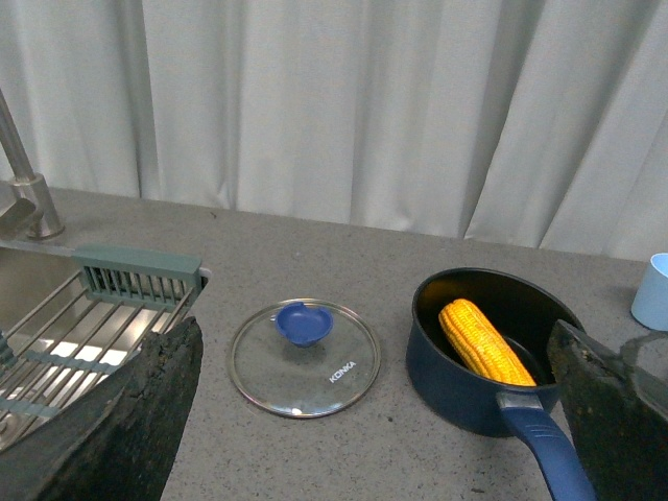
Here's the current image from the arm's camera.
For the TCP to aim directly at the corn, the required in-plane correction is 14cm right and 22cm down.
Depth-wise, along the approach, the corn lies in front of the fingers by 24cm.
